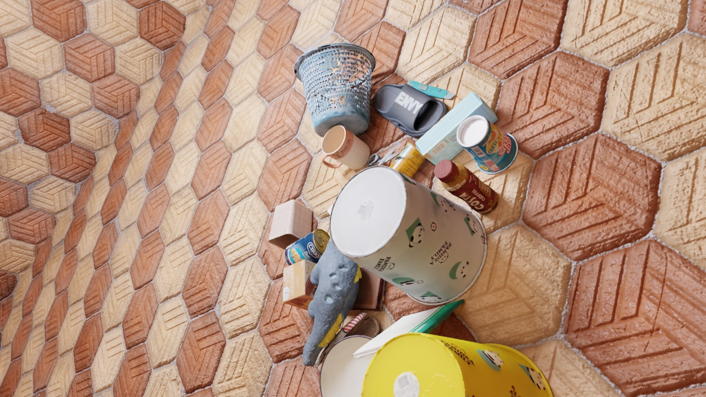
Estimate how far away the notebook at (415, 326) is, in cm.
95.3
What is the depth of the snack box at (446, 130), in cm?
112.8
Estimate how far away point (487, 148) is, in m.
0.993
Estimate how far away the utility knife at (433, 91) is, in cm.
127.7
